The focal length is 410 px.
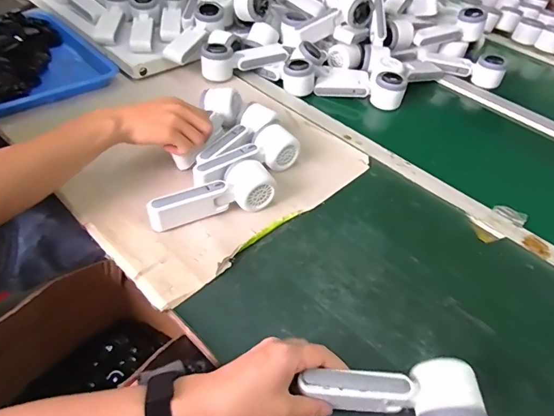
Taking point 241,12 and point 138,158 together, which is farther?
point 241,12

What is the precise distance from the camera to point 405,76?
0.840 m

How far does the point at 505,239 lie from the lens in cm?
58.0

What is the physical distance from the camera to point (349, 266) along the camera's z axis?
1.706ft

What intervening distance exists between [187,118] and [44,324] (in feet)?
1.815

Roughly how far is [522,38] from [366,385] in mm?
1104

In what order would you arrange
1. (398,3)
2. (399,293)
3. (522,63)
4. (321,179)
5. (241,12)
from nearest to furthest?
1. (399,293)
2. (321,179)
3. (241,12)
4. (398,3)
5. (522,63)

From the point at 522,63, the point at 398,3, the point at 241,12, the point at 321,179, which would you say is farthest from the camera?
the point at 522,63

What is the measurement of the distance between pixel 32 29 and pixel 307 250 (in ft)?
2.416

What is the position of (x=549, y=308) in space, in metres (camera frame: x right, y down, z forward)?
(0.322, 0.119, 0.492)

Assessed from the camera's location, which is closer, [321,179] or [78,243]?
[321,179]

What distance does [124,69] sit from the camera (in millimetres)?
775

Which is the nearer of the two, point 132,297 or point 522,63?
point 132,297

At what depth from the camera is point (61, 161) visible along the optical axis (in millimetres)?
482

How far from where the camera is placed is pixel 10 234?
26.17 inches

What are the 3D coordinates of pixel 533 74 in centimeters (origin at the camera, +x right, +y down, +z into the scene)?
(67.1, -34.7, 111.2)

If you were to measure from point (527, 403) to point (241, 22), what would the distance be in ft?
2.790

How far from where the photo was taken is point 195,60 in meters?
0.810

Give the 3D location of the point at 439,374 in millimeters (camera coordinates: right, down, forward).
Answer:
(151, 155, 383)

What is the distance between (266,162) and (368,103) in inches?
12.49

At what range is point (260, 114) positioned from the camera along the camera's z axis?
2.111 feet

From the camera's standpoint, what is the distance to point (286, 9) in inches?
35.27

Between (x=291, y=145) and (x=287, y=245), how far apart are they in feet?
0.535
